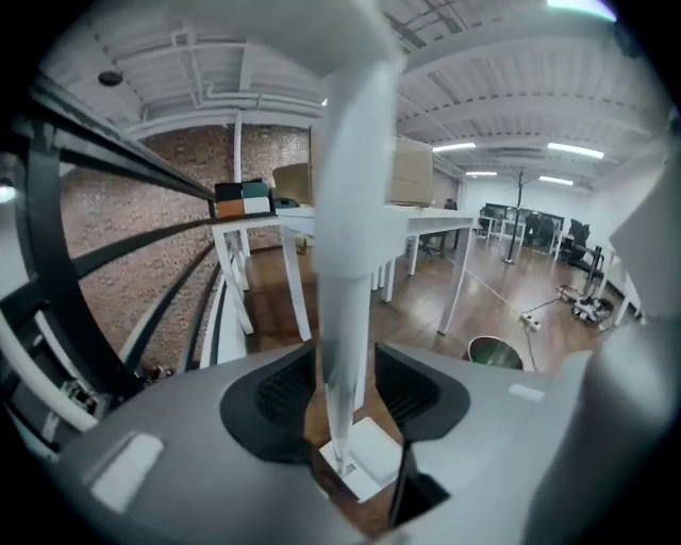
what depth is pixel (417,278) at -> approximately 1.65 m
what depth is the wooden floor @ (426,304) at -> approximately 1.23 m
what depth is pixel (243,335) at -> approximately 0.88 m
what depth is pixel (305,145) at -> approximately 2.37 m
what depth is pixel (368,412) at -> approximately 0.55 m
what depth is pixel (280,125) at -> approximately 2.00 m
